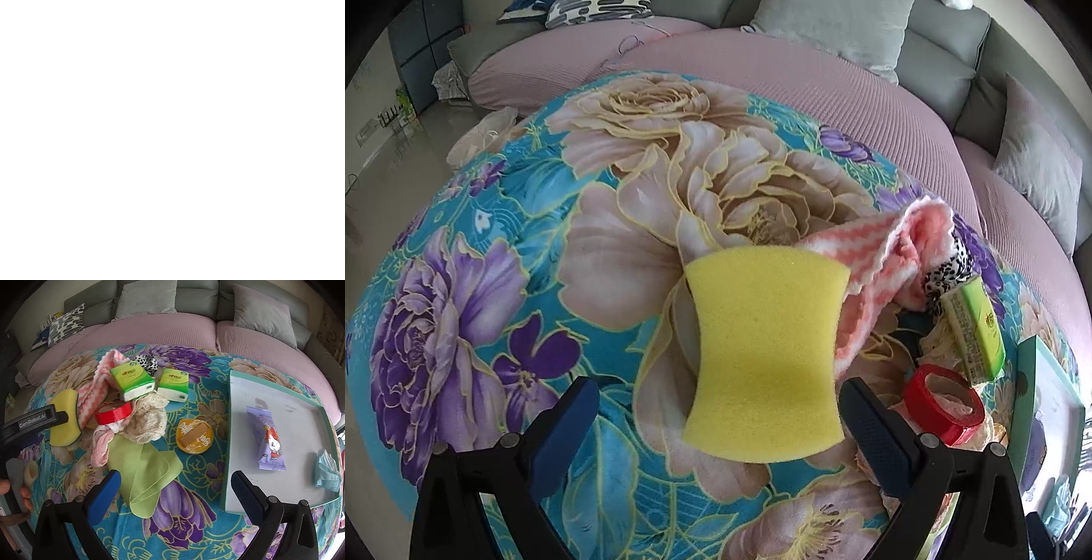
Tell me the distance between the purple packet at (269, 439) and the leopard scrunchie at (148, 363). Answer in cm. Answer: 23.8cm
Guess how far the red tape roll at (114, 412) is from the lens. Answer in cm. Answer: 14.6cm
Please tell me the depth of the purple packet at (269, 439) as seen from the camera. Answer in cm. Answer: 14.2cm
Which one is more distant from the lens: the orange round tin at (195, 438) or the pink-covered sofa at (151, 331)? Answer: The pink-covered sofa
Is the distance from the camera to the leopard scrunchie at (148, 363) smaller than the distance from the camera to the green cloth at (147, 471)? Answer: Nope
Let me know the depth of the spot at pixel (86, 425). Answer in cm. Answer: 19.9cm
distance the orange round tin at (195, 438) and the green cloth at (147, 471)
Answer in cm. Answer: 7.4cm
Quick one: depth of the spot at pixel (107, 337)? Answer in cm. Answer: 39.8cm
